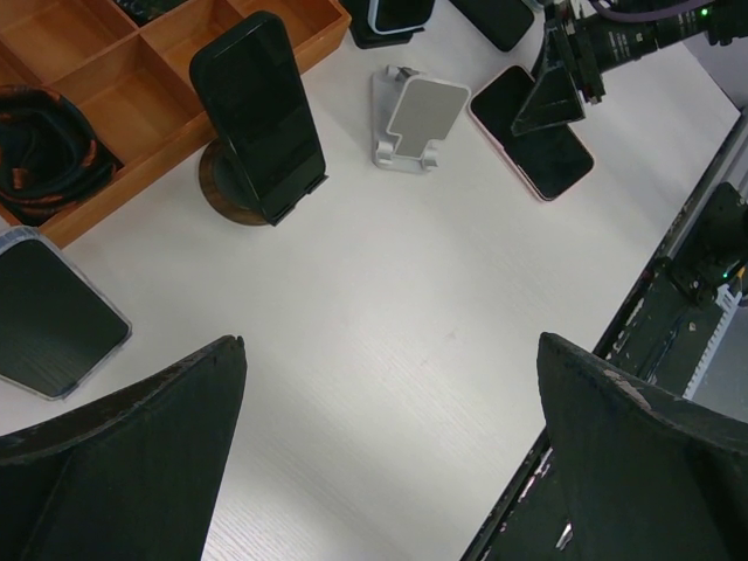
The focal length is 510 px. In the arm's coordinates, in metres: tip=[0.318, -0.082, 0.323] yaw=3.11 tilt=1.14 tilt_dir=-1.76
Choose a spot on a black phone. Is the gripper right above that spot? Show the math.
Black phone: pixel (260, 111)
Going straight down, the gripper lands at: (275, 383)
Offset right in the picture: about -0.033 m
Offset up in the picture: about 0.182 m
Picture right, in the arm's axes = (cos(yaw), sin(yaw)) = (cos(3.11), sin(3.11)) = (-1.000, 0.032)
Picture up, in the arm's axes = (-sin(yaw), cos(yaw)) = (-0.032, -1.000)
Move = offset right * picture right + offset up * picture up = -0.033 * (-1.000, 0.032) + 0.182 * (-0.032, -1.000) = (0.027, -0.183) m
New position = tip + move = (0.318, -0.082) + (0.027, -0.183) = (0.345, -0.265) m
Distance to move = sqrt(0.027^2 + (-0.183)^2) = 0.185 m
Lined up (within 0.02 m)? 0.185 >= 0.02, so no
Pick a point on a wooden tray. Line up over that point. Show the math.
Wooden tray: pixel (125, 70)
Going straight down, the gripper lands at: (275, 383)
Offset right in the picture: about -0.143 m
Offset up in the picture: about 0.265 m
Picture right, in the arm's axes = (cos(yaw), sin(yaw)) = (cos(3.11), sin(3.11)) = (-1.000, 0.032)
Picture up, in the arm's axes = (-sin(yaw), cos(yaw)) = (-0.032, -1.000)
Move = offset right * picture right + offset up * picture up = -0.143 * (-1.000, 0.032) + 0.265 * (-0.032, -1.000) = (0.135, -0.270) m
New position = tip + move = (0.318, -0.082) + (0.135, -0.270) = (0.453, -0.352) m
Distance to move = sqrt(0.135^2 + (-0.270)^2) = 0.302 m
Lined up already (within 0.02 m)? 0.302 >= 0.02, so no
